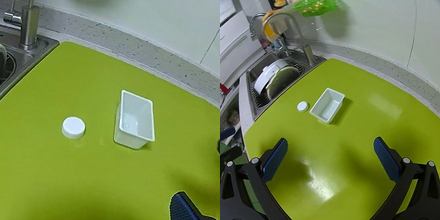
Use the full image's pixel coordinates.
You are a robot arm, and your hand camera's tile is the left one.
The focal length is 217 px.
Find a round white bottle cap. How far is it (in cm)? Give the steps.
Location: (73, 127)
Endpoints: (61, 127), (85, 127)
Apparent span = 85 - 61 = 24 px
Physical span ≈ 3.3 cm
Distance from the camera = focal length · physical span / apparent span = 217 · 3.3 / 24 = 29.8 cm
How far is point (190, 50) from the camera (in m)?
0.407
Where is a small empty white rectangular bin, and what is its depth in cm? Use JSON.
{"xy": [135, 120], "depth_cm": 34.1}
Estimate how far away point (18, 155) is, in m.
0.266
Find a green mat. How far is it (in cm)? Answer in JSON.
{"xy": [80, 215], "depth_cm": 23.7}
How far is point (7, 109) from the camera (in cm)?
30.8
